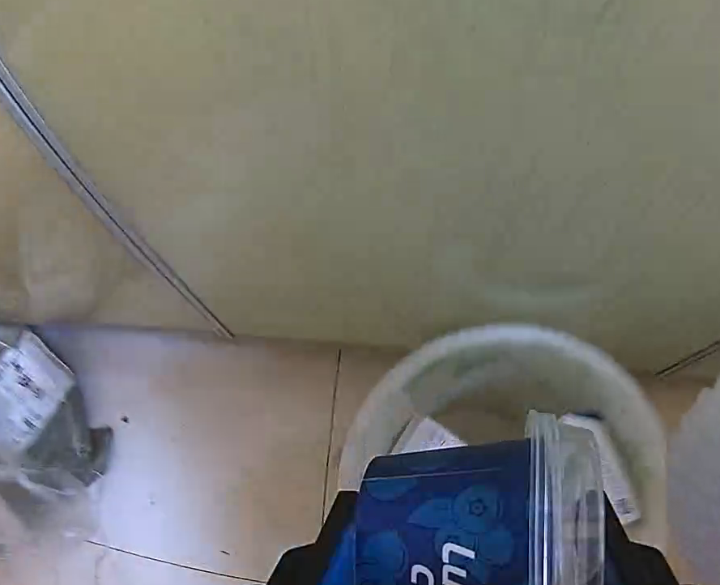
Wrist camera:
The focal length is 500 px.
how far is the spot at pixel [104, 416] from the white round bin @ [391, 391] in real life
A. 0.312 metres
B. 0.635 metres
A
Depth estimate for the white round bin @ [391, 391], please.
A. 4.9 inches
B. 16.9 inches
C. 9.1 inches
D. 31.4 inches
C
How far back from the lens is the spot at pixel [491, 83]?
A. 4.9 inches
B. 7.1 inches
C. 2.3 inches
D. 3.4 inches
A
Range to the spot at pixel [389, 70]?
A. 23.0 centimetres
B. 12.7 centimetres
B
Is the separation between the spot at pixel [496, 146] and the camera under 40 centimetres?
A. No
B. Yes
B
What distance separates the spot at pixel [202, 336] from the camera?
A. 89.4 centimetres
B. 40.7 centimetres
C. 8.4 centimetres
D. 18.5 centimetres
B
